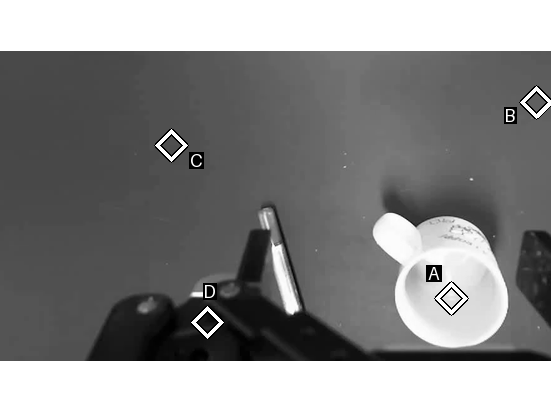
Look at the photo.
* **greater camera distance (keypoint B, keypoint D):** keypoint B
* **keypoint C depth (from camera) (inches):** 20.1
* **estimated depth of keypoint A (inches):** 17.0
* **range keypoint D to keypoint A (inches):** 14.6
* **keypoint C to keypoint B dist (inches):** 14.4
